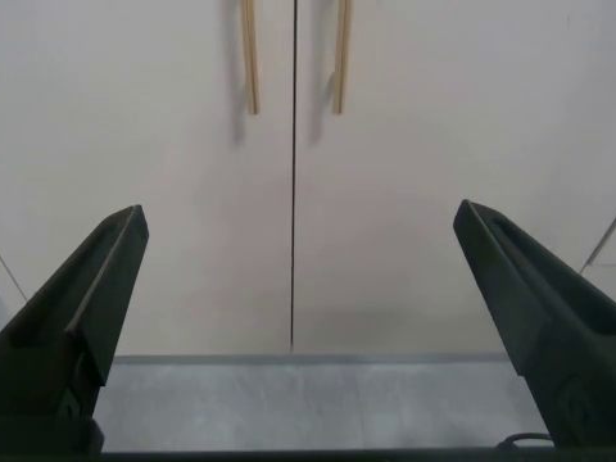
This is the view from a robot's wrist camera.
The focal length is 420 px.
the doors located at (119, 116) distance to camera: 41 centimetres
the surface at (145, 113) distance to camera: 41 centimetres
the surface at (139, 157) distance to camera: 45 centimetres
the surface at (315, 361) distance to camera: 85 centimetres
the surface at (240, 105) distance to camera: 41 centimetres
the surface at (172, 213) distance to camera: 50 centimetres
